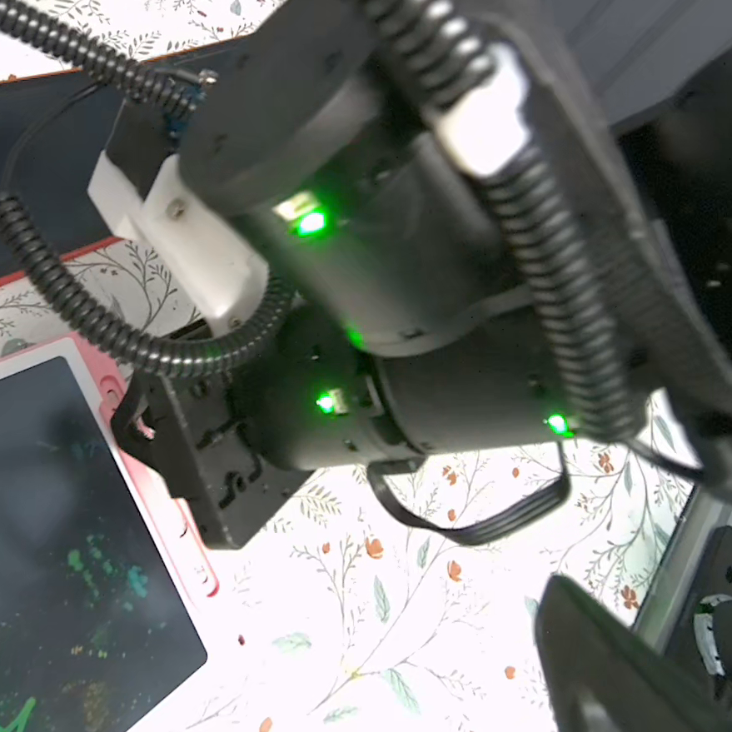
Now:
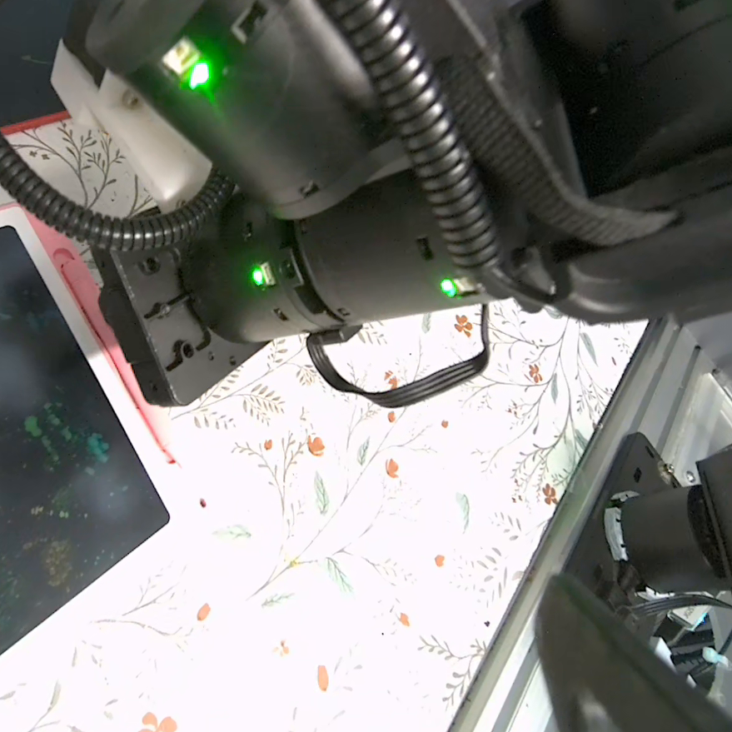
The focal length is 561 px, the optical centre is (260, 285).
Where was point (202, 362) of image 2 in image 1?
[255, 495]
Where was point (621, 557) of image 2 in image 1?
[717, 671]
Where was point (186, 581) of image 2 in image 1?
[248, 693]
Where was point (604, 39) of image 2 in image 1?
moved
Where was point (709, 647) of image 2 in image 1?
out of view
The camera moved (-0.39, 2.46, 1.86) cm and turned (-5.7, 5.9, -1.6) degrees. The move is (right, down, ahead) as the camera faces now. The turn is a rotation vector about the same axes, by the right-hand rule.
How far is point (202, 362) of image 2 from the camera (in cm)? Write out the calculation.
Match in image 1: (255, 495)
Lens distortion: small, but non-square pixels can throw off triangulation
Estimated depth ≈ 20.5 cm
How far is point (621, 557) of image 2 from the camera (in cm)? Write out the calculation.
Match in image 1: (717, 671)
Lens distortion: small, but non-square pixels can throw off triangulation
Estimated depth ≈ 39.5 cm
